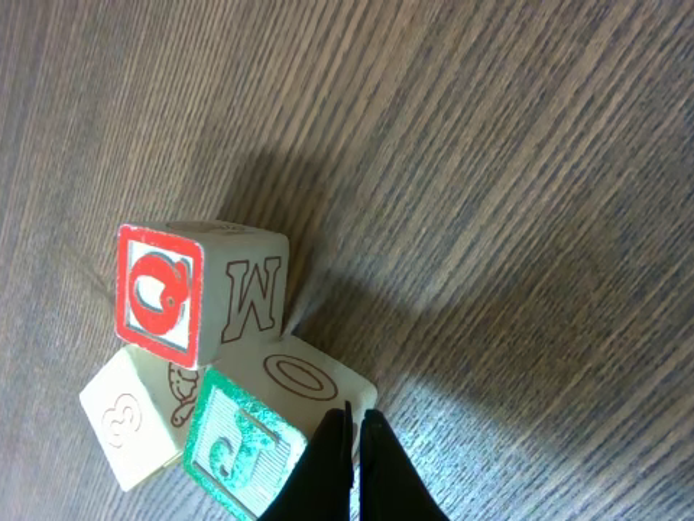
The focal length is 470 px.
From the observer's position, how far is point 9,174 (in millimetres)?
199

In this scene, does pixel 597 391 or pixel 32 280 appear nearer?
pixel 597 391

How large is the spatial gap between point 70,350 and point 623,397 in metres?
0.192

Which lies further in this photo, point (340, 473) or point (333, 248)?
point (333, 248)

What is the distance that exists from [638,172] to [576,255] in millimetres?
18

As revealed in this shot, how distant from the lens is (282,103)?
0.403ft

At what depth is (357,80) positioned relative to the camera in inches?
4.37

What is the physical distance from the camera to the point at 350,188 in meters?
0.115

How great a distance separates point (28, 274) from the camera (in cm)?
19.9

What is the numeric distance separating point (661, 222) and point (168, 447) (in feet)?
0.384

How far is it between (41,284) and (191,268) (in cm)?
13.0

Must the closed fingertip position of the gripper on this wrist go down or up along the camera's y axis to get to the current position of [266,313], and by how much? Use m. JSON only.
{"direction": "up", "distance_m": 0.021}

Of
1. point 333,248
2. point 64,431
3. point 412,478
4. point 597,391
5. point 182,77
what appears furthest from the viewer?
point 64,431

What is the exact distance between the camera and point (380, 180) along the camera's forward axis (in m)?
0.110

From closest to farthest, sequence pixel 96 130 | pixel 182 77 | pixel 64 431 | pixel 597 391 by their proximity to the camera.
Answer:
pixel 597 391, pixel 182 77, pixel 96 130, pixel 64 431

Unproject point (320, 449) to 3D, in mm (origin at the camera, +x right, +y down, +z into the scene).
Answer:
(-4, 30, 74)

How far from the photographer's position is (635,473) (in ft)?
0.292

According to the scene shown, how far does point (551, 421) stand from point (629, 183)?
50mm

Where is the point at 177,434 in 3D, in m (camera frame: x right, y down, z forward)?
(-0.041, 0.043, 0.115)

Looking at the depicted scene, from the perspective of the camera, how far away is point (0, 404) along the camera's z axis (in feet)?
0.736

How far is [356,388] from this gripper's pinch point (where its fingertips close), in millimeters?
17

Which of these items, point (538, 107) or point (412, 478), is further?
point (538, 107)

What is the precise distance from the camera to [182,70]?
0.140 meters

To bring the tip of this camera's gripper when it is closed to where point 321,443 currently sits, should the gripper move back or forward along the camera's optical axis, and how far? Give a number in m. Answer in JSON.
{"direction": "back", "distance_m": 0.019}

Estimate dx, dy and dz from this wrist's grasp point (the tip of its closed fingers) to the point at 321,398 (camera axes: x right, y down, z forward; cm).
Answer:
(-0.7, -0.4, 0.8)

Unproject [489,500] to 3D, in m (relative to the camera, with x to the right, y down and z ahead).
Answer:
(0.032, 0.054, 0.104)

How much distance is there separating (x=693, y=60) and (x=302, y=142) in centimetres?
8.2
